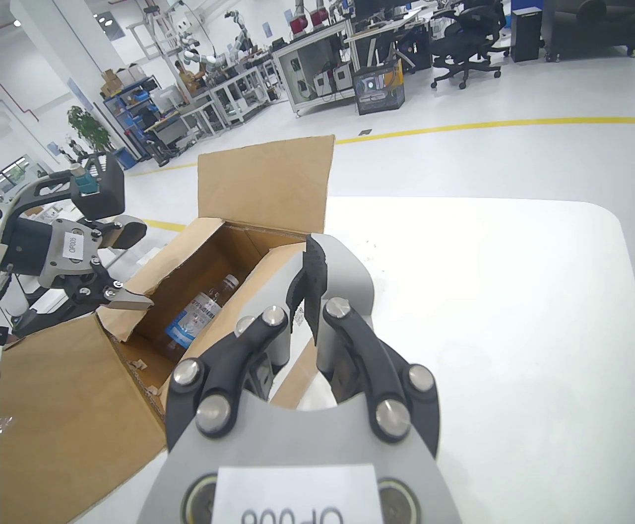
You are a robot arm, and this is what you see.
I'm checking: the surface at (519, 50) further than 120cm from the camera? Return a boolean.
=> true
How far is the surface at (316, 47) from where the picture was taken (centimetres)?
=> 304cm
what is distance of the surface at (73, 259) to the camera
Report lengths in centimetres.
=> 24cm
